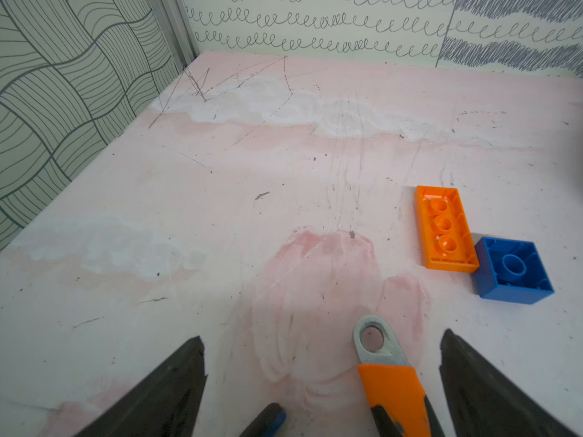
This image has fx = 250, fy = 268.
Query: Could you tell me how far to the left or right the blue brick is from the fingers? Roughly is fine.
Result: right: 11 centimetres
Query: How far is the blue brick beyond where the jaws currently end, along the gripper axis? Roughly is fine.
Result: 5 centimetres
